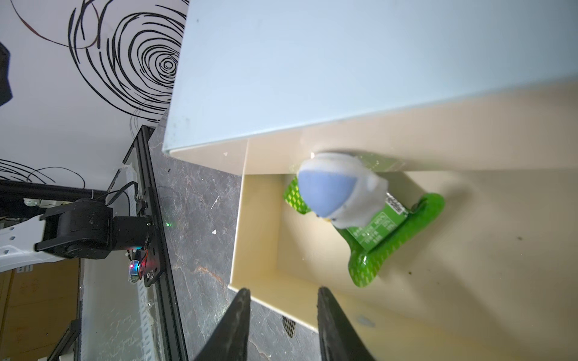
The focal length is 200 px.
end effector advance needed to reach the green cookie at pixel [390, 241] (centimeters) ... 2.6
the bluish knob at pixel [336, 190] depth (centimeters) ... 6.1
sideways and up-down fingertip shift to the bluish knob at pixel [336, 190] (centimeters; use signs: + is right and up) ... 1.6, 5.8
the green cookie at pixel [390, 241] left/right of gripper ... right
